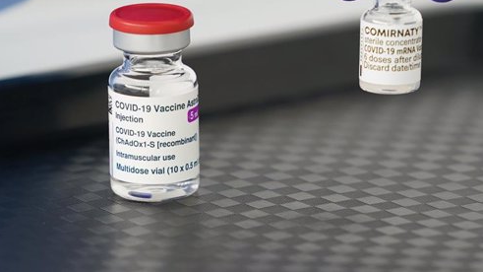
Question: The red vial cap located at 151,19 — real length? I need it in centimetres.
Answer: 2.2 cm

Question: Okay, and how long is the vaccine vial located at 153,104? I need it in centimetres.
Answer: 5.3 cm

Question: What is the distance between the vaccine vial located at 153,104 and the red vial cap located at 151,19, measured point to point? I need it in centimetres.
Answer: 2.3 cm

Question: Tell me how wide the vaccine vial located at 153,104 is. I need it in centimetres.
Answer: 2.4 cm

